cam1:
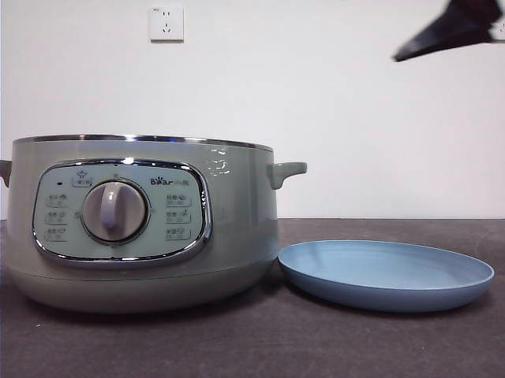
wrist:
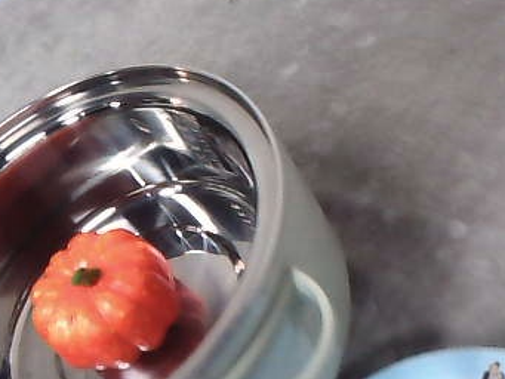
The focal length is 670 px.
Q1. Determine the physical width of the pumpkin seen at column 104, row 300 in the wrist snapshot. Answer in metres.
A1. 0.076 meters

